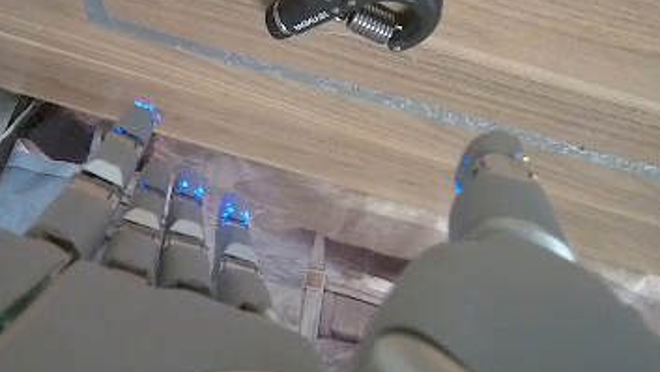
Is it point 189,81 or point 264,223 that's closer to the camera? Point 189,81.
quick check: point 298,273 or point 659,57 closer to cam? Point 659,57.
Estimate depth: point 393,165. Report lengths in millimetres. 518 millimetres.
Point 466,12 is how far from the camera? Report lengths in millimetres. 272 millimetres.
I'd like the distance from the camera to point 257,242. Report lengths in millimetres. 571 millimetres.
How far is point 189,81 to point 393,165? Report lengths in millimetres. 252 millimetres.
